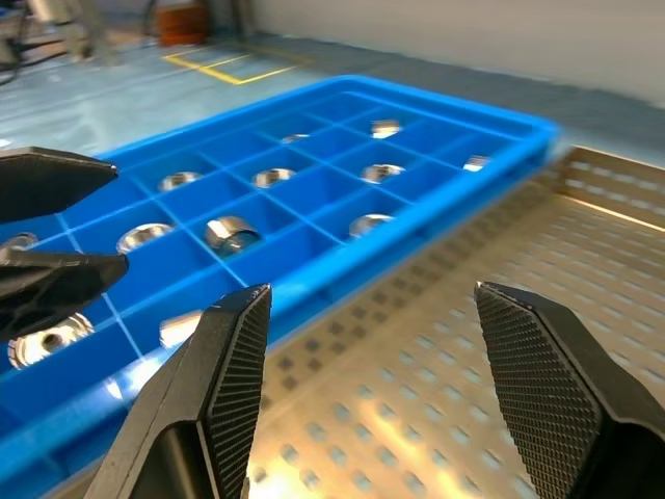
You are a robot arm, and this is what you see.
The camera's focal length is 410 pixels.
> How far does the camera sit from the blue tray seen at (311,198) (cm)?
Around 31.5 centimetres.
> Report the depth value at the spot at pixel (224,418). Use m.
Around 0.066 metres.
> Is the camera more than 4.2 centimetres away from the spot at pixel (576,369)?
Yes.
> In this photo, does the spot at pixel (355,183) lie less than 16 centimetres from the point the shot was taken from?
No.
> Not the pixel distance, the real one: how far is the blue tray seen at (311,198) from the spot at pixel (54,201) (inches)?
Around 7.1 inches.
